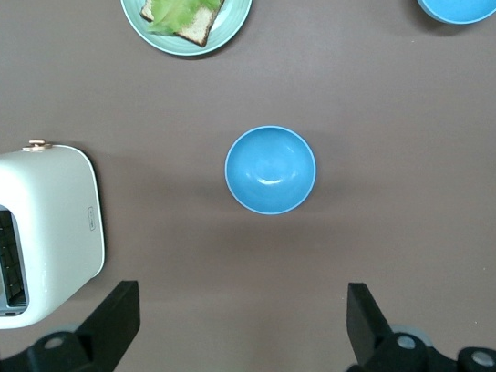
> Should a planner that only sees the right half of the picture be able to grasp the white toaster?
No.
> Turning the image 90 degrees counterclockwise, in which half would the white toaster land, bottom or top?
Bottom.
